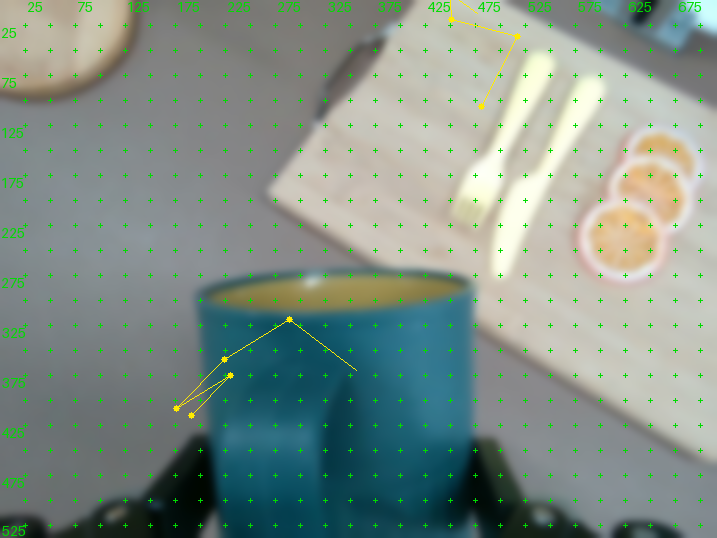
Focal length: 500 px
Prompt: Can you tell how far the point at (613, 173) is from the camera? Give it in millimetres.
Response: 336 millimeters

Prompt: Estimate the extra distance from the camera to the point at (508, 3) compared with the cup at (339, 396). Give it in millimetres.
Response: 306 millimeters

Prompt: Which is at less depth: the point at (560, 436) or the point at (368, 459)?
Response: the point at (368, 459)

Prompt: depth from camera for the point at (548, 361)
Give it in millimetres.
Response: 302 millimeters

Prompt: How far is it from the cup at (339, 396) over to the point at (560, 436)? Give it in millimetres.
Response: 252 millimeters

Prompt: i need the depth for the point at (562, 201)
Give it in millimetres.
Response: 335 millimeters

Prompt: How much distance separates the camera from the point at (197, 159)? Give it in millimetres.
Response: 363 millimeters

